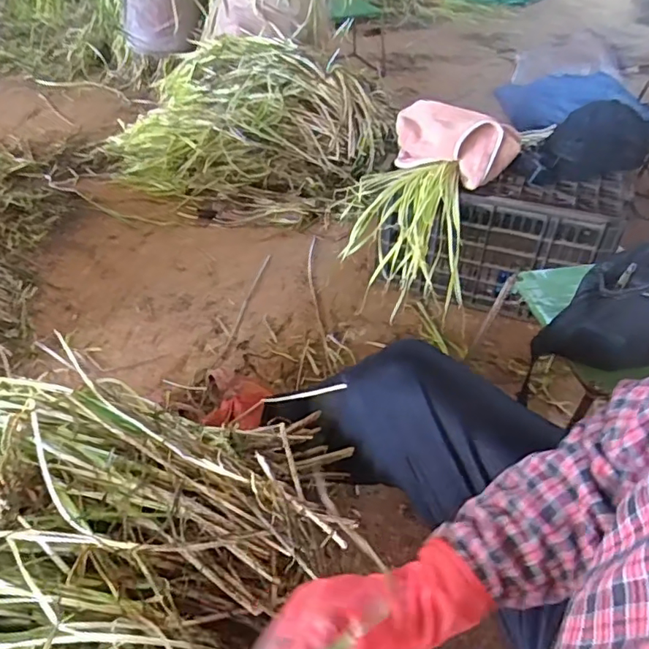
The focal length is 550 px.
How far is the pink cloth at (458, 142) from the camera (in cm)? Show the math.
Opposite edges: (396, 120), (516, 157)
Physical span: about 25.3 cm
Span in the image = sqrt((516 - 396)^2 + (157 - 120)^2) = 126 px
Depth = focal length * physical span / span in the image = 550 * 25.3 / 126 = 110.4 cm
